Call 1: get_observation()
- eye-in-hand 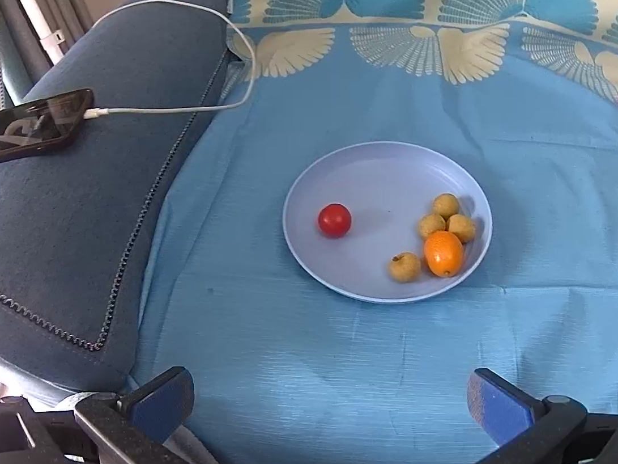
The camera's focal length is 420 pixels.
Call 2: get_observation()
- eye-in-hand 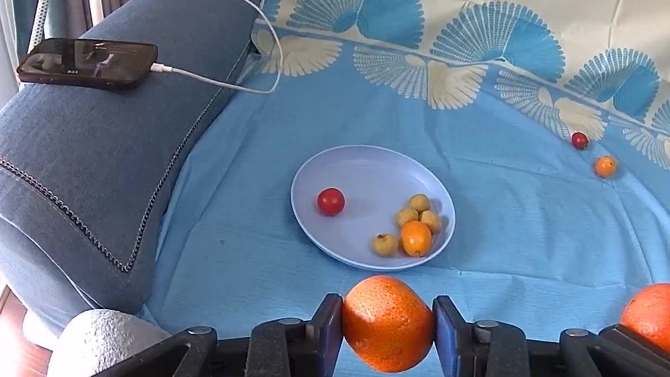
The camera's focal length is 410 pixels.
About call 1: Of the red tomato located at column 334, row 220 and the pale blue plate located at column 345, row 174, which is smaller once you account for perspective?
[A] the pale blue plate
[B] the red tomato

B

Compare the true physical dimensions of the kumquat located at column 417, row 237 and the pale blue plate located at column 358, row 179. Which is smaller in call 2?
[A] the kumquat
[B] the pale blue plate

A

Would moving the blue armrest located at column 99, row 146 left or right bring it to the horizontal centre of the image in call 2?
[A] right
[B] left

A

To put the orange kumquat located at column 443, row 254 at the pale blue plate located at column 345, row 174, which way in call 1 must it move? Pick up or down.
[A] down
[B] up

B

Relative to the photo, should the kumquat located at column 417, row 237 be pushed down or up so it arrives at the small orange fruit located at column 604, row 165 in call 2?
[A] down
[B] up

B

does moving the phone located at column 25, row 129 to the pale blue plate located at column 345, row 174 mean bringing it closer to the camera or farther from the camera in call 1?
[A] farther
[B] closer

A

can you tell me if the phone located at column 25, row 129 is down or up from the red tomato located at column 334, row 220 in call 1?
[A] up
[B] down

A

